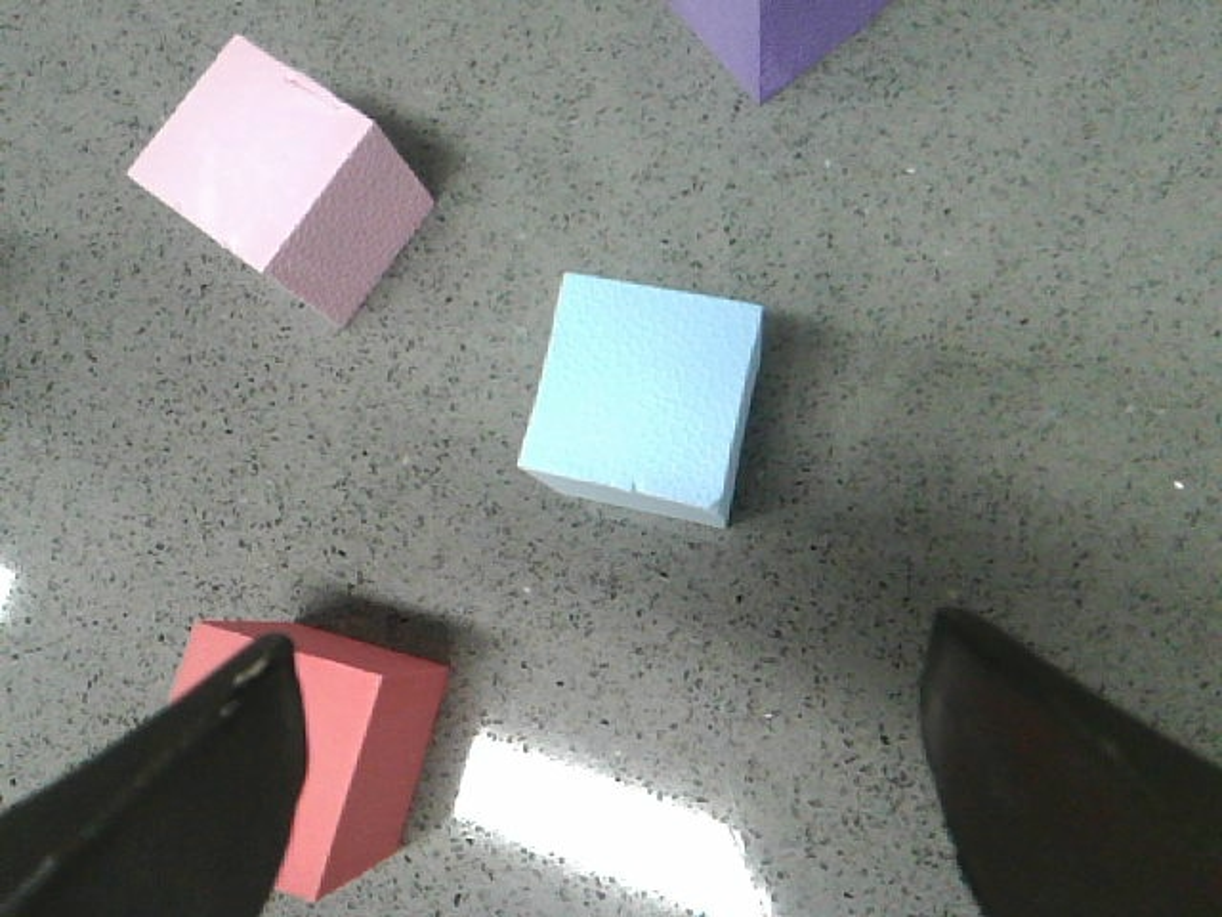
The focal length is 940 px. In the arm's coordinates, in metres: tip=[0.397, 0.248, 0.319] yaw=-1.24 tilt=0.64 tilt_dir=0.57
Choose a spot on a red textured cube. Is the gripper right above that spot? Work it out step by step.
Red textured cube: at (371, 698)
Spot straight below the gripper: (736, 689)
Gap right in the image ≈ -0.096 m
Gap up in the image ≈ -0.001 m
Image right, in the arm's axes = (cos(yaw), sin(yaw)) = (cos(-1.24), sin(-1.24)) = (0.325, -0.946)
Image up, in the arm's axes = (-sin(yaw), cos(yaw)) = (0.946, 0.325)
Move = gap right × image right + gap up × image up = -0.096 × (0.325, -0.946) + (-0.001) × (0.946, 0.325) = (-0.032, 0.090) m
Target = tip + move = (0.397, 0.248) + (-0.032, 0.090) = (0.365, 0.338) m
Length of the move = √((-0.032)² + 0.090²) = 0.096 m
Lined up (within 0.02 m)? 0.096 ≥ 0.02, so no
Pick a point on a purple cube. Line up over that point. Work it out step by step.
Purple cube: at (766, 39)
Spot straight below the gripper: (736, 689)
Gap right in the image ≈ 0.024 m
Gap up in the image ≈ 0.204 m
Image right, in the arm's axes = (cos(yaw), sin(yaw)) = (cos(-1.24), sin(-1.24)) = (0.325, -0.946)
Image up, in the arm's axes = (-sin(yaw), cos(yaw)) = (0.946, 0.325)
Move = gap right × image right + gap up × image up = 0.024 × (0.325, -0.946) + 0.204 × (0.946, 0.325) = (0.201, 0.044) m
Target = tip + move = (0.397, 0.248) + (0.201, 0.044) = (0.598, 0.292) m
Length of the move = √(0.201² + 0.044²) = 0.206 m
Lined up before moving (within 0.02 m)? 0.206 ≥ 0.02, so no
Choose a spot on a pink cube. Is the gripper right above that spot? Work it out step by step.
Pink cube: at (264, 161)
Spot straight below the gripper: (736, 689)
Gap right in the image ≈ -0.135 m
Gap up in the image ≈ 0.165 m
Image right, in the arm's axes = (cos(yaw), sin(yaw)) = (cos(-1.24), sin(-1.24)) = (0.325, -0.946)
Image up, in the arm's axes = (-sin(yaw), cos(yaw)) = (0.946, 0.325)
Move = gap right × image right + gap up × image up = -0.135 × (0.325, -0.946) + 0.165 × (0.946, 0.325) = (0.112, 0.181) m
Target = tip + move = (0.397, 0.248) + (0.112, 0.181) = (0.509, 0.429) m
Length of the move = √(0.112² + 0.181²) = 0.213 m
Lined up (within 0.02 m)? 0.213 ≥ 0.02, so no
